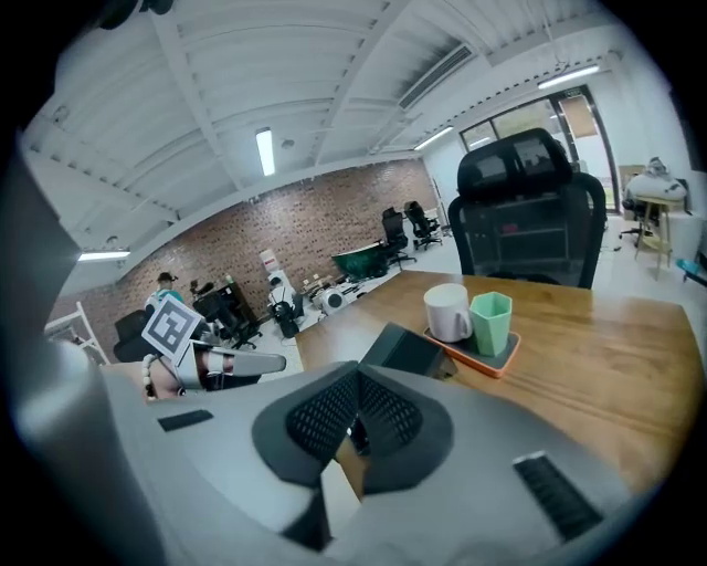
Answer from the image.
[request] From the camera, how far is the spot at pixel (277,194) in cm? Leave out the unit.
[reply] 290
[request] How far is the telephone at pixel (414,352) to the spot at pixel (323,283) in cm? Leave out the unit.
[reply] 268
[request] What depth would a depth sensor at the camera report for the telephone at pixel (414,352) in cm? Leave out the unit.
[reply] 22
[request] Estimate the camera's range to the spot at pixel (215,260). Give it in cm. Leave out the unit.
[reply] 261
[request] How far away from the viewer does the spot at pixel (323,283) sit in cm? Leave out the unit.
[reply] 282
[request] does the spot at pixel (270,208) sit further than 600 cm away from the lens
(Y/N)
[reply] N.
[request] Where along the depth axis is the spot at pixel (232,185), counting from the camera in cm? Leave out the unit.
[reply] 244
